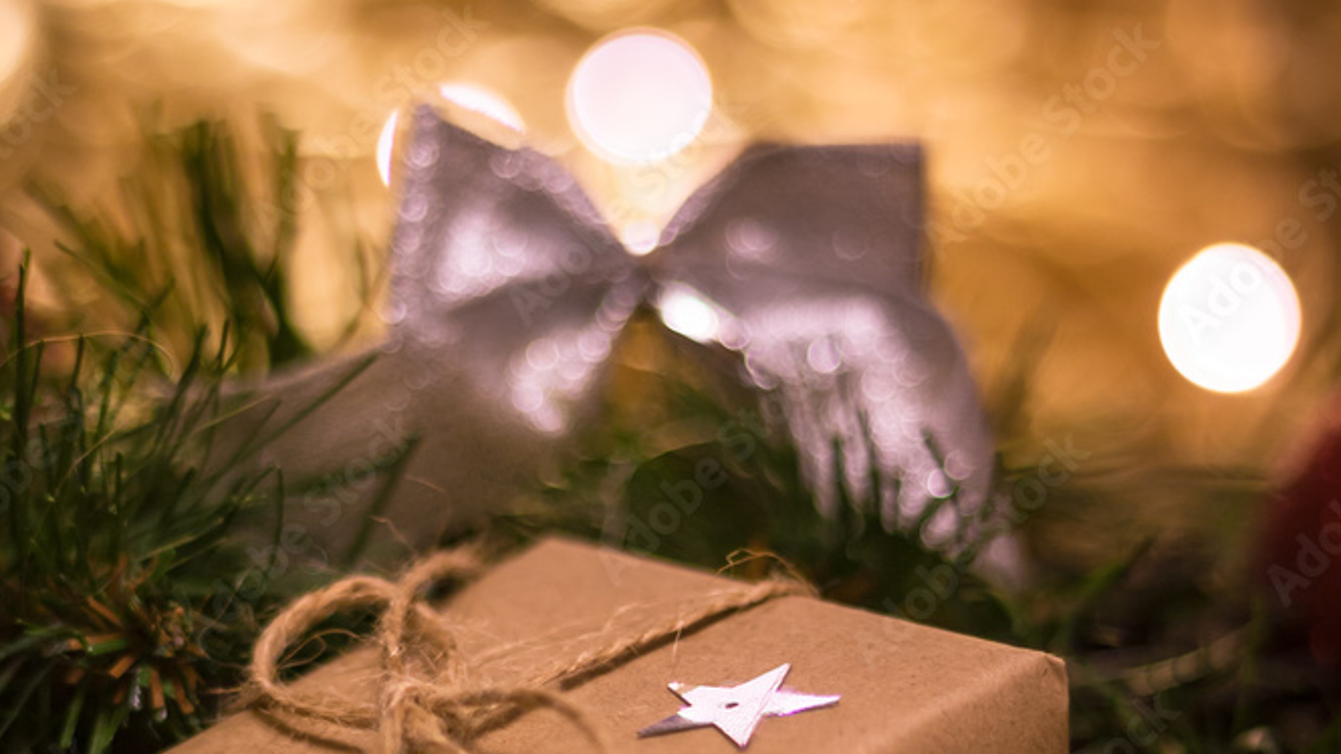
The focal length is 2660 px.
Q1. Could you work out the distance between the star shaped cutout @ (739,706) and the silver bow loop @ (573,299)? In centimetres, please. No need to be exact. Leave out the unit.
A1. 14

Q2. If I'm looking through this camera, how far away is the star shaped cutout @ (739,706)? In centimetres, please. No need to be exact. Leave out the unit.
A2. 37

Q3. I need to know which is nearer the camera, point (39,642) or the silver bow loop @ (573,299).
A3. point (39,642)

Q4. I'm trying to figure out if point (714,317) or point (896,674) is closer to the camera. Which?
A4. point (896,674)

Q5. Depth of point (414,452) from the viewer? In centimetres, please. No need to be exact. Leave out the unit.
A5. 45

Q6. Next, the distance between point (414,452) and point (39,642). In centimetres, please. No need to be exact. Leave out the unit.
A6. 8

